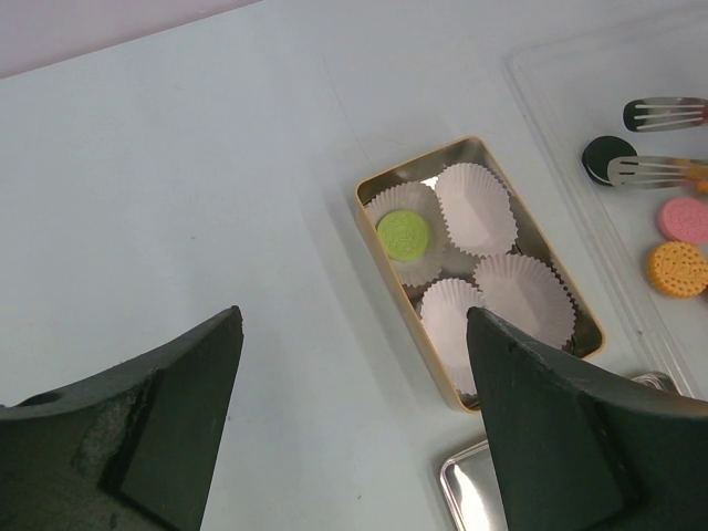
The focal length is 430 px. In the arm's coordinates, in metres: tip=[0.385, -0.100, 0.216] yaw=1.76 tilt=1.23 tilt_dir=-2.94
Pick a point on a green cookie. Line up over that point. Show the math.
Green cookie: at (403, 233)
Going straight down, the gripper lands at: (364, 379)
Offset right in the picture ≈ 0.035 m
Offset up in the picture ≈ 0.117 m
Picture right, in the arm's axes = (cos(yaw), sin(yaw)) = (cos(1.76), sin(1.76)) = (-0.188, 0.982)
Picture up, in the arm's axes = (-sin(yaw), cos(yaw)) = (-0.982, -0.188)
Move = offset right × picture right + offset up × picture up = 0.035 × (-0.188, 0.982) + 0.117 × (-0.982, -0.188) = (-0.121, 0.012) m
New position = tip + move = (0.385, -0.100) + (-0.121, 0.012) = (0.264, -0.088) m
Length of the move = √((-0.121)² + 0.012²) = 0.122 m
Already lined up (within 0.02 m)? 0.122 ≥ 0.02, so no
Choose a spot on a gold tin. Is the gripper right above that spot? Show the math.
Gold tin: at (371, 210)
Going straight down, the gripper lands at: (364, 379)
Offset right in the picture ≈ 0.008 m
Offset up in the picture ≈ 0.133 m
Picture right, in the arm's axes = (cos(yaw), sin(yaw)) = (cos(1.76), sin(1.76)) = (-0.188, 0.982)
Picture up, in the arm's axes = (-sin(yaw), cos(yaw)) = (-0.982, -0.188)
Move = offset right × picture right + offset up × picture up = 0.008 × (-0.188, 0.982) + 0.133 × (-0.982, -0.188) = (-0.132, -0.017) m
New position = tip + move = (0.385, -0.100) + (-0.132, -0.017) = (0.253, -0.117) m
Length of the move = √((-0.132)² + (-0.017)²) = 0.133 m
Lined up (within 0.02 m)? 0.133 ≥ 0.02, so no
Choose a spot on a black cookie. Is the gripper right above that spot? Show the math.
Black cookie: at (606, 158)
Going straight down, the gripper lands at: (364, 379)
Offset right in the picture ≈ 0.220 m
Offset up in the picture ≈ 0.188 m
Picture right, in the arm's axes = (cos(yaw), sin(yaw)) = (cos(1.76), sin(1.76)) = (-0.188, 0.982)
Picture up, in the arm's axes = (-sin(yaw), cos(yaw)) = (-0.982, -0.188)
Move = offset right × picture right + offset up × picture up = 0.220 × (-0.188, 0.982) + 0.188 × (-0.982, -0.188) = (-0.226, 0.181) m
New position = tip + move = (0.385, -0.100) + (-0.226, 0.181) = (0.159, 0.081) m
Length of the move = √((-0.226)² + 0.181²) = 0.290 m
Lined up (within 0.02 m)? 0.290 ≥ 0.02, so no
